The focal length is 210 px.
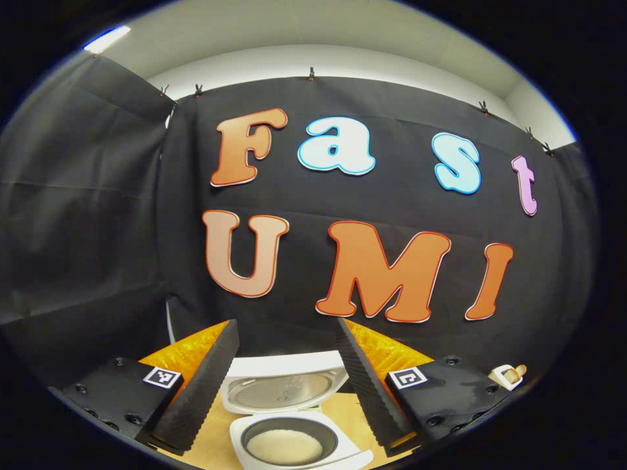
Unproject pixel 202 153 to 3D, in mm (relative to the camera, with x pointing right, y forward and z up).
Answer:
(-422, 677, 373)

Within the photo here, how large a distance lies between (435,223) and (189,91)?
126.7 cm

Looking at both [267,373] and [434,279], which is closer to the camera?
[267,373]

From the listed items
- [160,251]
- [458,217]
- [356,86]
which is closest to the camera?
[458,217]

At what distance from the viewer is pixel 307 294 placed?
0.595 meters

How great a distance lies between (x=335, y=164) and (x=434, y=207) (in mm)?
330

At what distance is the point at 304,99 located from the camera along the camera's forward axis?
615 millimetres

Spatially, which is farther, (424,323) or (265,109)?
(265,109)

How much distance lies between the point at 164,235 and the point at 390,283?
85.6 cm

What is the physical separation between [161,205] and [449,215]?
105.7cm

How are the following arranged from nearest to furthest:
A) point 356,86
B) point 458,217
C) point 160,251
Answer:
point 458,217 → point 356,86 → point 160,251

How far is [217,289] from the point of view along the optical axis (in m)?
0.693

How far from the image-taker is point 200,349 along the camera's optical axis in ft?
0.295

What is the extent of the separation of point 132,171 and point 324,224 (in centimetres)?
75.3

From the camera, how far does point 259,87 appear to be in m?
0.641

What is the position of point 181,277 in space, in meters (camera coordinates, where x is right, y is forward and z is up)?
(-0.540, 0.723, -0.204)

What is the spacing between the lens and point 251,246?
24.85 inches

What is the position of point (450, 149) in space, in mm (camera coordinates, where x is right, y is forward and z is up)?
(474, 537, 322)

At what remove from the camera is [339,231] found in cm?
57.1

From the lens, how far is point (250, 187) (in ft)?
2.074

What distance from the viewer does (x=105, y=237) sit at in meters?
0.429

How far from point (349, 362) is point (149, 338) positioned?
92.0cm

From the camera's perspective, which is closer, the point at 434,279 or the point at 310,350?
the point at 434,279
